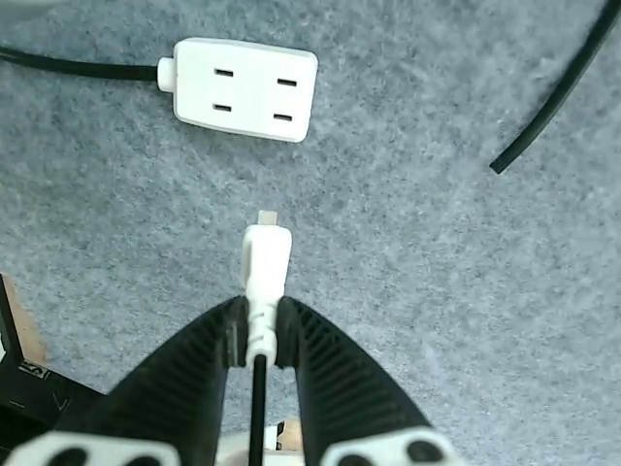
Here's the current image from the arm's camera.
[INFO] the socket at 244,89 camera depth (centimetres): 16.5
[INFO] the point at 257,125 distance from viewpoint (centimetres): 17.1
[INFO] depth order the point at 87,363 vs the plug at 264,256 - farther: point at 87,363
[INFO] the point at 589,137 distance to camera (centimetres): 18.6
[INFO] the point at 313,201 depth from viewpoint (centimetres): 20.2
